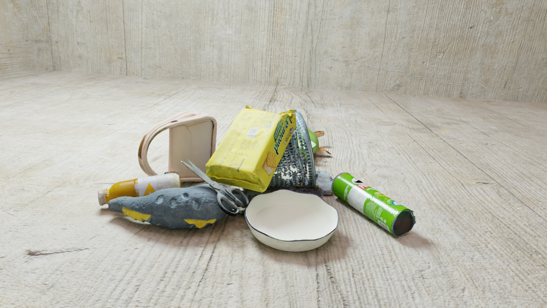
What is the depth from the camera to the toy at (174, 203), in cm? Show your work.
Opposite edges: (108, 208), (217, 195)
True span parallel to the image plane ≈ 24.4 cm
Span in pixels = √((217 - 108)² + (208 - 195)²) = 110 px
Focal length ≈ 390 px
Depth = focal length · true span / span in pixels = 390 · 24.4 / 110 = 86.5 cm
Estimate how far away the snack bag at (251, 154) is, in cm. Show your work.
Opposite edges: (206, 174), (293, 110)
True span parallel to the image plane ≈ 26.3 cm
Span in pixels = √((293 - 206)² + (174 - 110)²) = 108 px
Depth = focal length · true span / span in pixels = 390 · 26.3 / 108 = 95.0 cm
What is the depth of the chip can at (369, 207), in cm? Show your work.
Opposite edges: (332, 182), (411, 228)
True span parallel to the image plane ≈ 22.6 cm
Span in pixels = √((411 - 332)² + (228 - 182)²) = 91 px
Depth = focal length · true span / span in pixels = 390 · 22.6 / 91 = 96.9 cm
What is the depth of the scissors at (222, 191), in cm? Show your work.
Opposite edges: (187, 159), (236, 215)
True span parallel to the image plane ≈ 16.2 cm
Span in pixels = √((236 - 187)² + (215 - 159)²) = 74 px
Depth = focal length · true span / span in pixels = 390 · 16.2 / 74 = 85.4 cm
